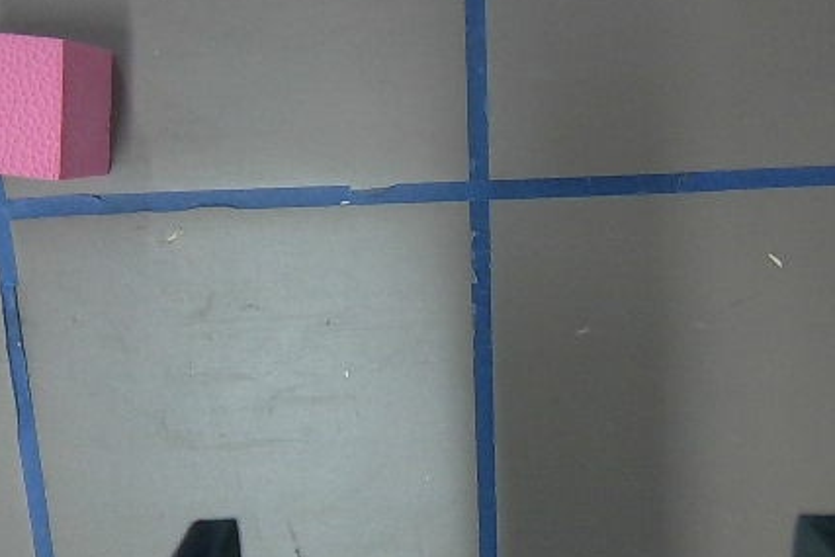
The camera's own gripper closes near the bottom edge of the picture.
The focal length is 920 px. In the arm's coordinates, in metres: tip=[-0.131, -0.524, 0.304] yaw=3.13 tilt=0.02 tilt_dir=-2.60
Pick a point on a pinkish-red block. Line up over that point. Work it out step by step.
Pinkish-red block: pixel (10, 102)
Spot straight below the gripper: (477, 269)
Offset right in the picture ≈ -0.197 m
Offset up in the picture ≈ 0.083 m
Picture right, in the arm's axes = (cos(yaw), sin(yaw)) = (cos(3.13), sin(3.13)) = (-1.000, 0.012)
Picture up, in the arm's axes = (-sin(yaw), cos(yaw)) = (-0.012, -1.000)
Move = offset right × picture right + offset up × picture up = -0.197 × (-1.000, 0.012) + 0.083 × (-0.012, -1.000) = (0.196, -0.085) m
Target = tip + move = (-0.131, -0.524) + (0.196, -0.085) = (0.065, -0.609) m
Length of the move = √(0.196² + (-0.085)²) = 0.214 m
Lined up before moving (within 0.02 m)? 0.214 ≥ 0.02, so no
